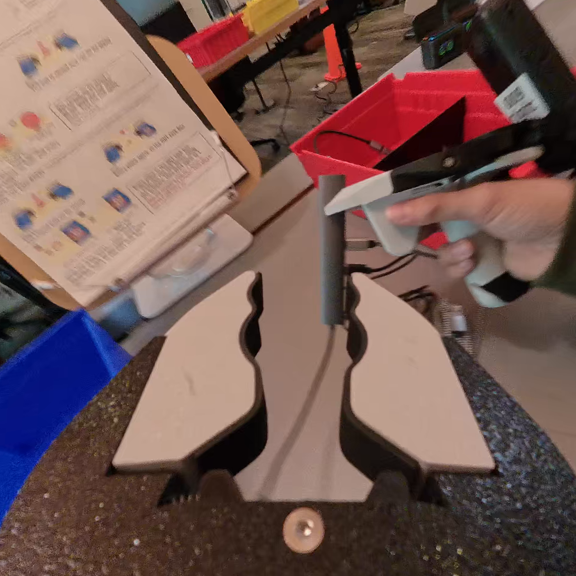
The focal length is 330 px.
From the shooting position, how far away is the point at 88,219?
44.0 cm

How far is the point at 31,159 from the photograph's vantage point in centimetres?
42.5

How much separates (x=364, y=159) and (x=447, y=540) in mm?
596

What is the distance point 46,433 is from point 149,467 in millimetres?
524

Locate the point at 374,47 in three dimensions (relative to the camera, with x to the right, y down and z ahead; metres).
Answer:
(0.898, -2.453, 3.472)

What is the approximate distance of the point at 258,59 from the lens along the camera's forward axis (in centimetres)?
172.3

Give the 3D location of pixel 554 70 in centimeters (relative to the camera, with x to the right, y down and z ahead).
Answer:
(16.6, -13.4, 20.2)

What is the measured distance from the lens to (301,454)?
11.63 inches

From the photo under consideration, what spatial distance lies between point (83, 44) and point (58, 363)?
403 mm

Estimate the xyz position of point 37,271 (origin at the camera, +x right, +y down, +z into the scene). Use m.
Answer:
(-0.307, -0.018, 0.428)

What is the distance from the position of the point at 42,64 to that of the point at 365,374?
1.815 feet

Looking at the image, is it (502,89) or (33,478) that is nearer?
(33,478)

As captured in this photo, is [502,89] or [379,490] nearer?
[379,490]

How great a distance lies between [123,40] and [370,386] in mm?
557

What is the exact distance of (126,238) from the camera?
1.477 feet

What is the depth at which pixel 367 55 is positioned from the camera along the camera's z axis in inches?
133.48

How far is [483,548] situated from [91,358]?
514mm

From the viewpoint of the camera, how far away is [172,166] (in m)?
0.470

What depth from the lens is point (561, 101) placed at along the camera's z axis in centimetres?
20.4

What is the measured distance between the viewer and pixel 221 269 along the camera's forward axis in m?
0.560
